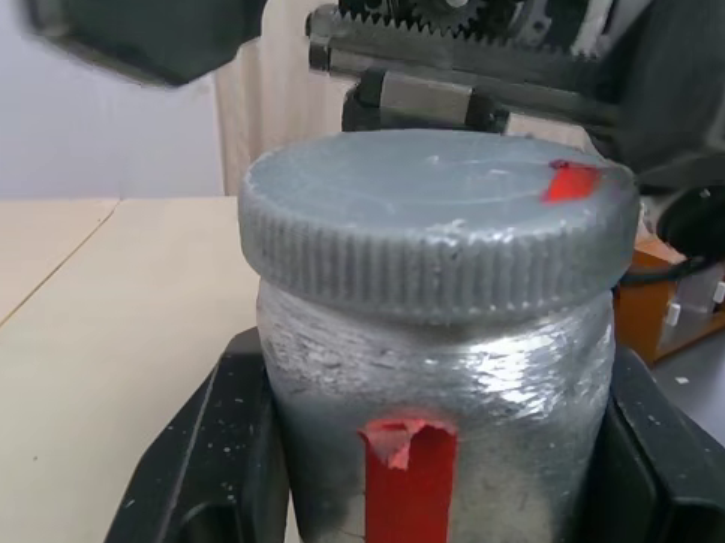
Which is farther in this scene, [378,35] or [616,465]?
[378,35]

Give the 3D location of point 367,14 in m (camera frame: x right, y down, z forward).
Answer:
(0.001, -0.048, 0.111)

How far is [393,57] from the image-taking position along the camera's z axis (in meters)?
0.111

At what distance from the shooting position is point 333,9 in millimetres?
113

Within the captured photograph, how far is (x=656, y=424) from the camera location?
67 millimetres

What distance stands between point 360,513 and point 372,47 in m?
0.082

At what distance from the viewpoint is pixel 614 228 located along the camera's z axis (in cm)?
6.0

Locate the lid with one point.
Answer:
[435, 216]

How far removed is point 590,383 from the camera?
2.52 inches

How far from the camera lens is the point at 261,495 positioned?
0.207ft

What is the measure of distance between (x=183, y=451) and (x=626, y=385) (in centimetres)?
5.4

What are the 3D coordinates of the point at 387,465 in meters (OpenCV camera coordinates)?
(0.003, 0.020, 0.061)

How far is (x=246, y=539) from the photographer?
0.060m

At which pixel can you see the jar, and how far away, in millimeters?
(424, 434), 59 millimeters

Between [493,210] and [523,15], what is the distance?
6.1cm

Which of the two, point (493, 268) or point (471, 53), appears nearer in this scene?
point (493, 268)

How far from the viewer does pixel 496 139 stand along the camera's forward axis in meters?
0.090
